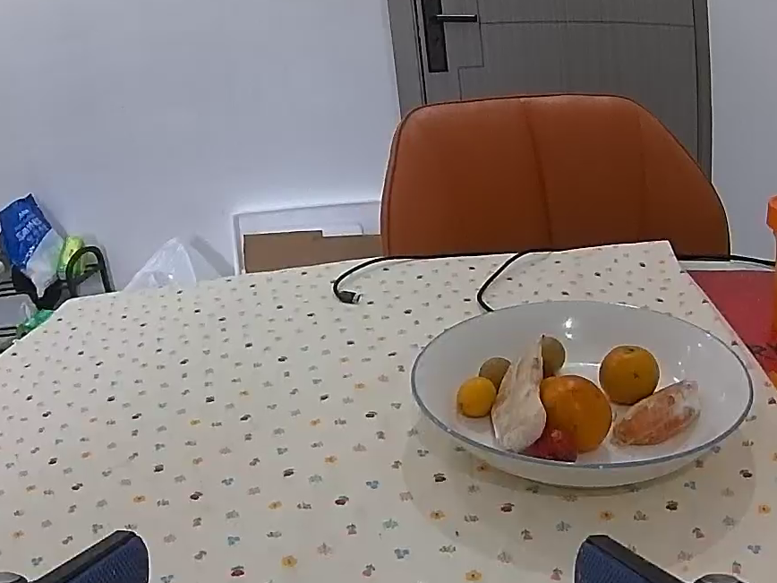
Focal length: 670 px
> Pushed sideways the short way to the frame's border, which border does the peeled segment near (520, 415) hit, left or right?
Right
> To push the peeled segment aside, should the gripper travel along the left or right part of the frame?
Right
